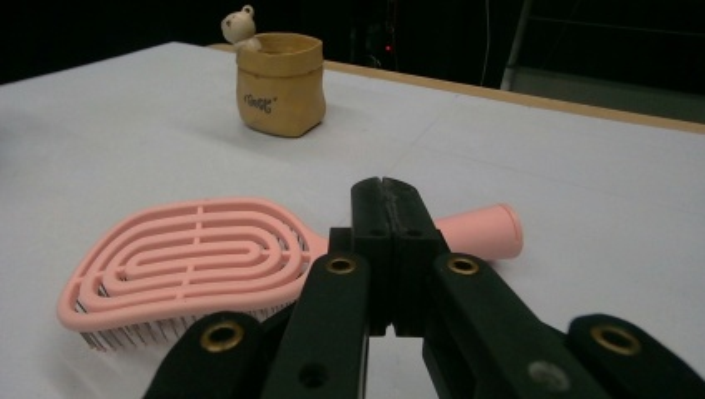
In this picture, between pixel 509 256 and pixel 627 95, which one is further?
pixel 627 95

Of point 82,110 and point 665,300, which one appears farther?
point 82,110

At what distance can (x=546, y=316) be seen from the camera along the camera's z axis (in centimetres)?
18.1

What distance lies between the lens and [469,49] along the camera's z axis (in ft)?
5.260

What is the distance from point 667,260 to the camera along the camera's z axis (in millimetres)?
210

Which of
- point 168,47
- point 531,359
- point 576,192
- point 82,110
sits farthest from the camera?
point 168,47

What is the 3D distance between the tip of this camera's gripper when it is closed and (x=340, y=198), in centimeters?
15.0

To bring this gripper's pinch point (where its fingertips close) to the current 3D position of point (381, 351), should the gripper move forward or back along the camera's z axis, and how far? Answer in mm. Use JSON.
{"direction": "forward", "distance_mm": 53}

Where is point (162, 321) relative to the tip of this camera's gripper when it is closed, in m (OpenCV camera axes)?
(-0.090, 0.046, 0.041)

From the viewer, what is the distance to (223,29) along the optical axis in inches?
11.74

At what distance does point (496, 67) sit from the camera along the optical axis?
1.577 m

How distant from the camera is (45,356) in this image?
163 millimetres

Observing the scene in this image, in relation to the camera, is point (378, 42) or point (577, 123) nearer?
point (577, 123)

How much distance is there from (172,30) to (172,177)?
105.5cm

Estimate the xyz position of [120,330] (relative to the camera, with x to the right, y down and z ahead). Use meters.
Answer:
(-0.099, 0.056, 0.154)

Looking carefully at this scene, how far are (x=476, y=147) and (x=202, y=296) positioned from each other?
0.261 metres

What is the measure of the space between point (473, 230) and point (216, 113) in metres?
0.304

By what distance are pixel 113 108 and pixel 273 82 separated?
21.3 centimetres

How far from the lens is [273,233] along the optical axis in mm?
187

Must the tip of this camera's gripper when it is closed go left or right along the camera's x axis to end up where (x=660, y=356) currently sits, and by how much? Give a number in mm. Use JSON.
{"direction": "right", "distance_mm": 36}

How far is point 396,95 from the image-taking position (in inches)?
16.79

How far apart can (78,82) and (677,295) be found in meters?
0.625

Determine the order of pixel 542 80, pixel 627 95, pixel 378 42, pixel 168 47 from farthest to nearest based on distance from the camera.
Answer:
pixel 378 42 → pixel 542 80 → pixel 627 95 → pixel 168 47

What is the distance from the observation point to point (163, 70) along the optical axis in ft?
1.652

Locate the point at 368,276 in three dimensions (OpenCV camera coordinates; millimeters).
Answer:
(3, 15, 69)

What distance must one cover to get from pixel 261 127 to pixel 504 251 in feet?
0.785

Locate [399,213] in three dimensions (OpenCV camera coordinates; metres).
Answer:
(0.012, 0.004, 0.089)
